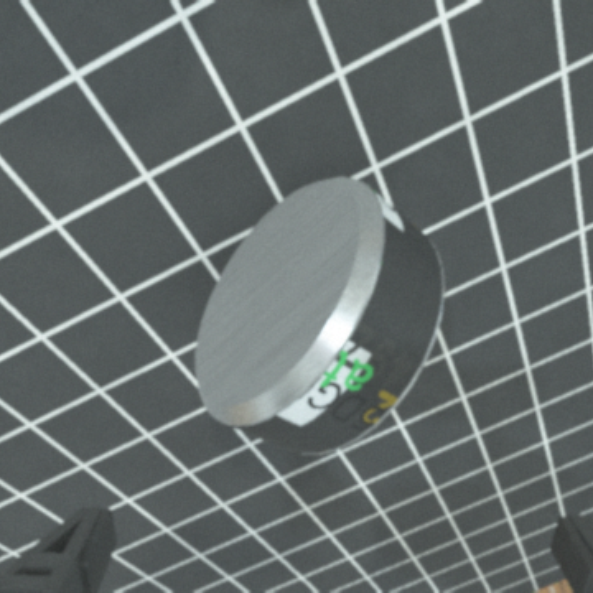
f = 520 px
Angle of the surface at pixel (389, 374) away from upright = 71 deg
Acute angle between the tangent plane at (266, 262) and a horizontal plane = 90 deg
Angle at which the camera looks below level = 53 deg
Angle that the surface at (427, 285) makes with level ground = 56 deg
